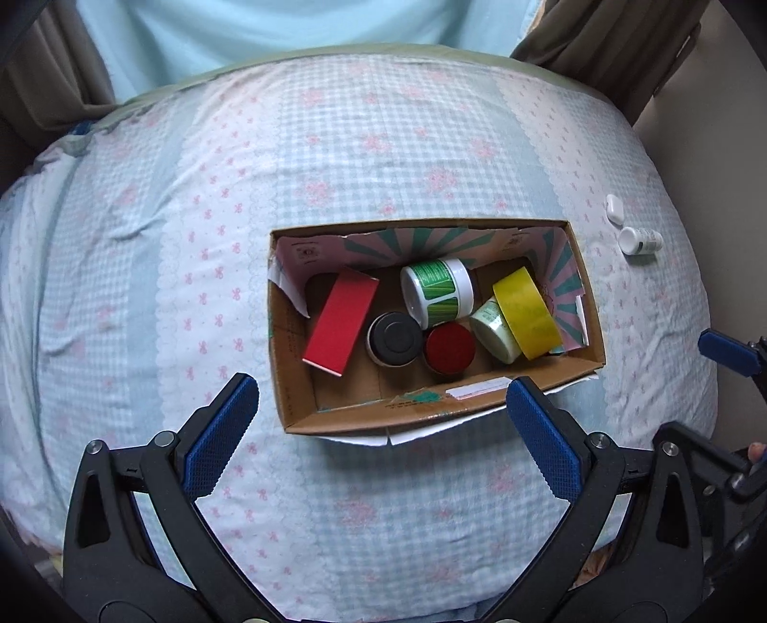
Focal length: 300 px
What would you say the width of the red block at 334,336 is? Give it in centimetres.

4.2 cm

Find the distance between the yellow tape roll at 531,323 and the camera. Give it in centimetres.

25.5 cm

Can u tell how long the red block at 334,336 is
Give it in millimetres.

103 mm

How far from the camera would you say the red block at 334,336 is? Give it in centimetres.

27.9 cm

